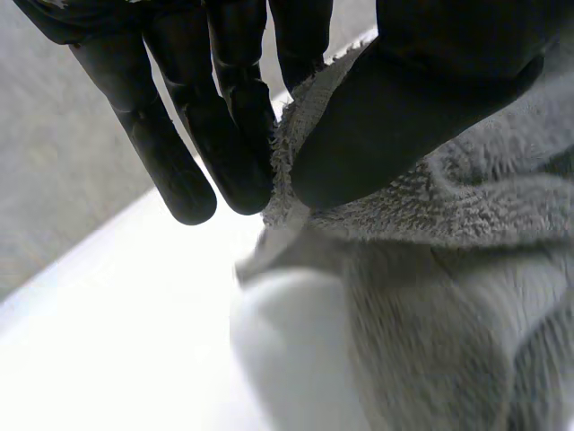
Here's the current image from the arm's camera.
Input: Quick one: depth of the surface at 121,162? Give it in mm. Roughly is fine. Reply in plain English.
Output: The depth of the surface at 121,162 is 610 millimetres.
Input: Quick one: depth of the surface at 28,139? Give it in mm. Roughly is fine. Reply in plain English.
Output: The depth of the surface at 28,139 is 542 millimetres.
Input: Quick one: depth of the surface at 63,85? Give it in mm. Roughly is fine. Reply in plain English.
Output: The depth of the surface at 63,85 is 542 millimetres.
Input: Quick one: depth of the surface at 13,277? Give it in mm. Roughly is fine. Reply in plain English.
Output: The depth of the surface at 13,277 is 586 millimetres.
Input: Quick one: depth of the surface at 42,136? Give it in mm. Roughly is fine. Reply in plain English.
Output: The depth of the surface at 42,136 is 549 millimetres.
